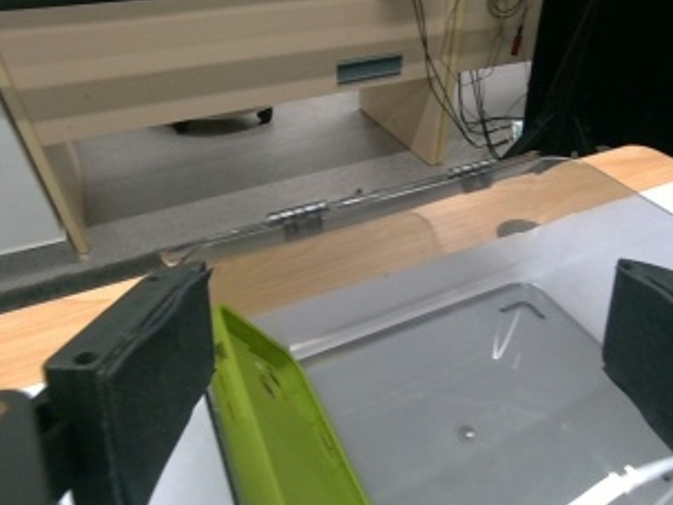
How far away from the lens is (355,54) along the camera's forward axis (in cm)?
134.1

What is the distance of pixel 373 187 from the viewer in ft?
5.43

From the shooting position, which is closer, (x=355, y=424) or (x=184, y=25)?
(x=355, y=424)

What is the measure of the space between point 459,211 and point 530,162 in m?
0.05

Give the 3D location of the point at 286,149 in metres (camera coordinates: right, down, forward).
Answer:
(-0.189, -0.395, 1.857)

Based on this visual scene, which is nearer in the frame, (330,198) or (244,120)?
(330,198)

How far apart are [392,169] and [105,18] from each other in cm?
99.6

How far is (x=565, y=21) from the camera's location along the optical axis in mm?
1205

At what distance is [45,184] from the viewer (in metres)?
1.22

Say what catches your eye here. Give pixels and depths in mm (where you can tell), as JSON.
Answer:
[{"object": "phone case", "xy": [288, 433]}, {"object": "box floor", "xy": [490, 375], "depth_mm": 274}]

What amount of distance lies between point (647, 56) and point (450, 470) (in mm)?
1429

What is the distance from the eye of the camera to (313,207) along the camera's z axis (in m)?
0.24

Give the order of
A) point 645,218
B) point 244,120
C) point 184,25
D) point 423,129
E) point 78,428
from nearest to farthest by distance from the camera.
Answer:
point 78,428 < point 645,218 < point 184,25 < point 423,129 < point 244,120

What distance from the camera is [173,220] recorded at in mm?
1510

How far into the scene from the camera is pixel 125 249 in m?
1.41

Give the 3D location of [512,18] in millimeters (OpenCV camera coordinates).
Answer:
(555, -736, 1487)

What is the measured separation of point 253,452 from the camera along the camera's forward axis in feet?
0.53

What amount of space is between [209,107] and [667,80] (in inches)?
47.91
